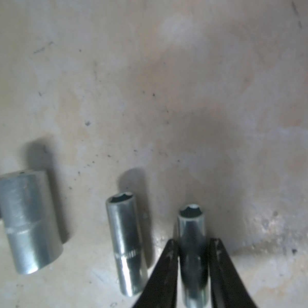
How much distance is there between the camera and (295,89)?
0.071 meters

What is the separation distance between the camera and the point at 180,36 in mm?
82

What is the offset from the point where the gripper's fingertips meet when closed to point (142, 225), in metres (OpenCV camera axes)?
(-0.025, -0.011, 0.009)

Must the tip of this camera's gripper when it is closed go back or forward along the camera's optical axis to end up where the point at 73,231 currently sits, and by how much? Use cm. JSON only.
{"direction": "forward", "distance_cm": 2.1}

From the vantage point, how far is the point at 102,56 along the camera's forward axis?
0.094m

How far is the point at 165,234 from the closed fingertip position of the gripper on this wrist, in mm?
15

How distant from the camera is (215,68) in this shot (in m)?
0.080

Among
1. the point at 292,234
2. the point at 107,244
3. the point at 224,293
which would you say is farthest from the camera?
the point at 107,244

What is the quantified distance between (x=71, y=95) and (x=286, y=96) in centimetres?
11.0

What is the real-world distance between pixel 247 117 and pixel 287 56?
0.032 m

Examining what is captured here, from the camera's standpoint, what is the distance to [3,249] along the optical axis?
0.426 feet

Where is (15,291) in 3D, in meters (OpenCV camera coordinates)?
(-0.087, 0.082, 0.133)

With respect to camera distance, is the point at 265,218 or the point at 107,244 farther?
the point at 107,244

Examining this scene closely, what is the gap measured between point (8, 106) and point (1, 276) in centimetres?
10.1

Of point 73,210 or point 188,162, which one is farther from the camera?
point 73,210

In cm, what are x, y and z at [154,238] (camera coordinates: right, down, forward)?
(0.1, 4.5, 10.2)

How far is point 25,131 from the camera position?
11.2cm

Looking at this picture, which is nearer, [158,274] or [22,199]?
[158,274]

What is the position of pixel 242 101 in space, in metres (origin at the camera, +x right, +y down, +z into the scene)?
(0.044, -0.024, 0.079)

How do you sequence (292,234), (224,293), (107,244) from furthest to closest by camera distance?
(107,244), (292,234), (224,293)

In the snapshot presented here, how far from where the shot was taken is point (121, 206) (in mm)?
89

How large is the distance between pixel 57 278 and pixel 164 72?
0.133m

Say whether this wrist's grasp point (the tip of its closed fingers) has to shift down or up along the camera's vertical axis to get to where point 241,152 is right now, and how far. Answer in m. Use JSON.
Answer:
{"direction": "up", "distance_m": 0.050}

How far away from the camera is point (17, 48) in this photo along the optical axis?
0.345 ft

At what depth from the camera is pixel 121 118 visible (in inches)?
3.79
